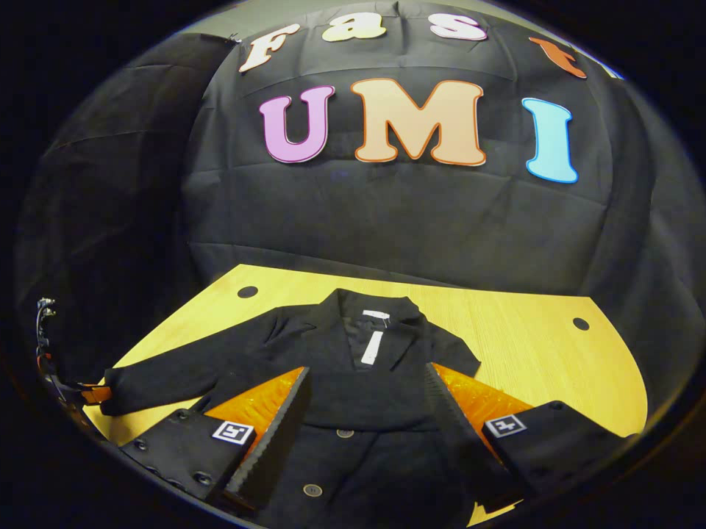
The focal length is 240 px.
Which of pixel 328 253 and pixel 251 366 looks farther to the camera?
pixel 328 253

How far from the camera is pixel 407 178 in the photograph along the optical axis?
2.082 ft

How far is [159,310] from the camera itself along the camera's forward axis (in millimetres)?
794

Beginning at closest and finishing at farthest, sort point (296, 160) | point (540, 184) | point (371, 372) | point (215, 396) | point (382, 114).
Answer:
1. point (215, 396)
2. point (371, 372)
3. point (540, 184)
4. point (382, 114)
5. point (296, 160)

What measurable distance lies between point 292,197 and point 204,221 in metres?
0.48

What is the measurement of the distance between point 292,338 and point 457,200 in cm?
56.2

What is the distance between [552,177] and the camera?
45.2 centimetres

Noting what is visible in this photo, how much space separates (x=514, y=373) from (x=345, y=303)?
0.37 m

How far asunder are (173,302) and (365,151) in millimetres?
1052

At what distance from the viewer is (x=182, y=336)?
38.3 centimetres

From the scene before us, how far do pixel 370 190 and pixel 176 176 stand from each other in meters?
0.84

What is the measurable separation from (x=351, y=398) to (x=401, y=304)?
25.1 cm

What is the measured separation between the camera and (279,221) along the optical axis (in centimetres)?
83.3

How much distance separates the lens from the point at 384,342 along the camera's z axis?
0.39 metres

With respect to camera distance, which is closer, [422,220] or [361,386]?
[361,386]

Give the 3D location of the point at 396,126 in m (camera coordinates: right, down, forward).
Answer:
(0.114, -0.444, 0.574)

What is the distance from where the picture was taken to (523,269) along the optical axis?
22.78 inches

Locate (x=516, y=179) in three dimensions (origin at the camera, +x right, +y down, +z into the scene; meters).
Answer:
(0.431, -0.273, 0.508)

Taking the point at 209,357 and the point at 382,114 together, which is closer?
the point at 209,357

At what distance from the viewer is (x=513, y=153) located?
1.579 feet

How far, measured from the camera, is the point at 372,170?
2.163ft

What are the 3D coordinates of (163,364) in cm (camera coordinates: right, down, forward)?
(-34.4, 18.7, 29.4)

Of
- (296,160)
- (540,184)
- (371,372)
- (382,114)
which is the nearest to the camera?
(371,372)
